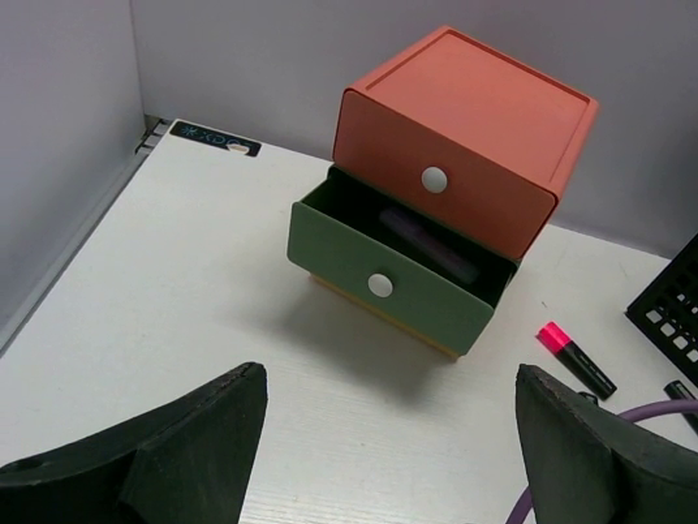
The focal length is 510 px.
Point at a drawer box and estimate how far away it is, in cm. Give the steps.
Position in the image: (343, 241)
Opposite edges: (294, 207), (492, 313)
Size in the image = sqrt((492 - 294)^2 + (313 - 207)^2) = 225 px
Real size: about 18.0 cm
Depth = focal length * real size / size in the image = 510 * 18.0 / 225 = 40.8 cm
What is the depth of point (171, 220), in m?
0.556
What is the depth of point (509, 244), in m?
0.422
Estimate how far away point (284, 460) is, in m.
0.424
